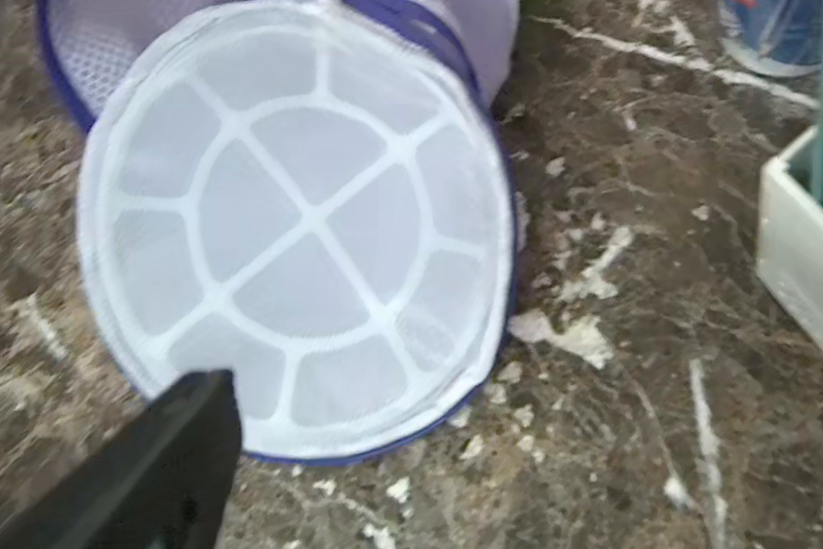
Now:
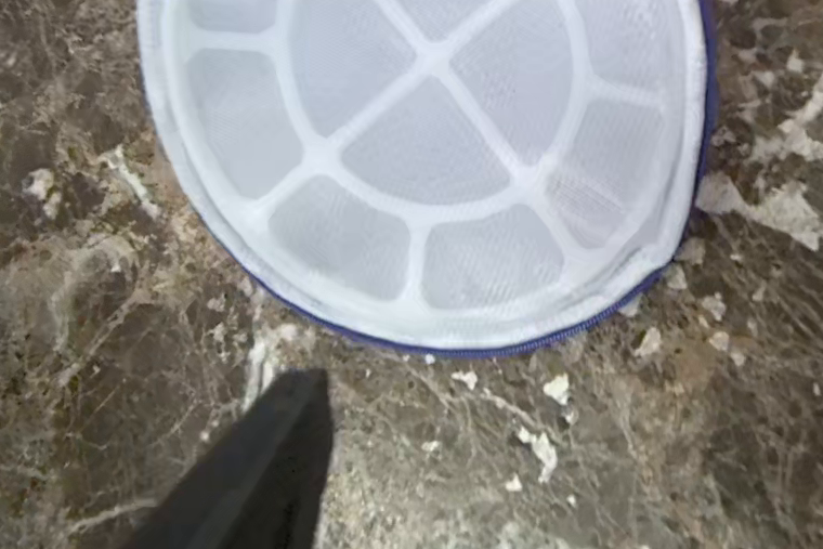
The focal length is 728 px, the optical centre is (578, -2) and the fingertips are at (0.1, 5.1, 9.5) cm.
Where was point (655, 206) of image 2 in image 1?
[476, 335]
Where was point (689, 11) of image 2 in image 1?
[500, 186]
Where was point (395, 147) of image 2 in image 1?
[278, 290]
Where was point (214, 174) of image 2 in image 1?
[126, 314]
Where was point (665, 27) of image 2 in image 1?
[485, 197]
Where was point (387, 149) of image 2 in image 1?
[271, 292]
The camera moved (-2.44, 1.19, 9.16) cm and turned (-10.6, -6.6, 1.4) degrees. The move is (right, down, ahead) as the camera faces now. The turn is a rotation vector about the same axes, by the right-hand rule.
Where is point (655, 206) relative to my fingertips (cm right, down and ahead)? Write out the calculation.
Match in image 1: (476, 335)
Lens distortion: small
Corrected for the turn = (476, 335) rotated by (10.6, 6.6, -1.4) degrees = (571, 182)
Parallax in x = 571 - 655 = -84 px
Pixels from centre = 571 - 578 = -7 px
Depth = (focal length · move right - pixels from centre · move ahead) / parallax = (728 · (-2.44) - (-7) · 9.16) / (-84) = (-1776.32 - (-64.12)) / (-84) = -1712.2 / (-84) = 20.4 cm
Right of the camera ≈ 2.2 cm
Down from the camera ≈ 5.5 cm
Offset = (right, down, depth) - fingertips = (2.2, 5.5, 20.4) - (0.1, 5.1, 9.5) = (2.1, 0.4, 10.9) cm
Between the fingers? no
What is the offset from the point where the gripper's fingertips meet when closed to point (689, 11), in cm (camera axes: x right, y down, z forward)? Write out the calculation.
Match in image 1: (500, 186)
Lens distortion: small
Corrected for the turn = (500, 186) rotated by (10.6, 6.6, -1.4) degrees = (588, 47)
Parallax in x = 588 - 689 = -101 px
Pixels from centre = 588 - 578 = 10 px
Depth = (focal length · move right - pixels from centre · move ahead) / parallax = (728 · (-2.44) - 10 · 9.16) / (-101) = (-1776.32 - 91.6) / (-101) = -1867.92 / (-101) = 18.5 cm
Right of the camera = (x - centre x) · depth / focal length = (689 - 578) · 18.5 / 728 = 2.8 cm
Down from the camera = (y - centre y) · depth / focal length = (11 - (-2)) · 18.5 / 728 = 0.3 cm
Offset = (right, down, depth) - fingertips = (2.8, 0.3, 18.5) - (0.1, 5.1, 9.5) = (2.7, -4.8, 9.0) cm
Between the fingers? no
